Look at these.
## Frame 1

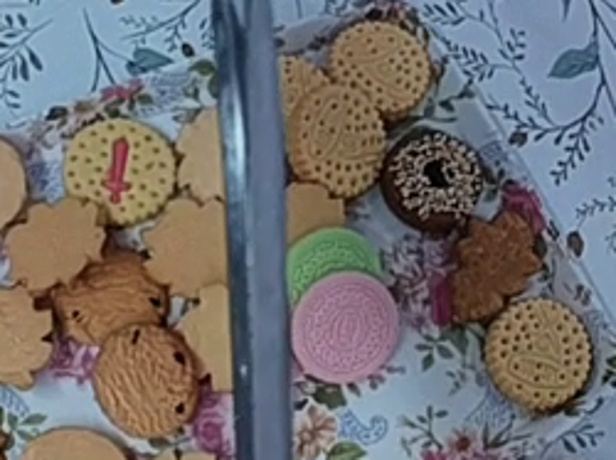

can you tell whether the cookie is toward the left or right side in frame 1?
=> left
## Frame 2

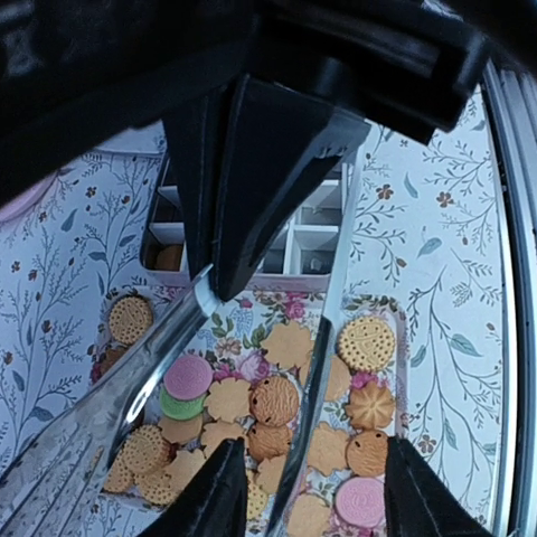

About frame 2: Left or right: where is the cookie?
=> right
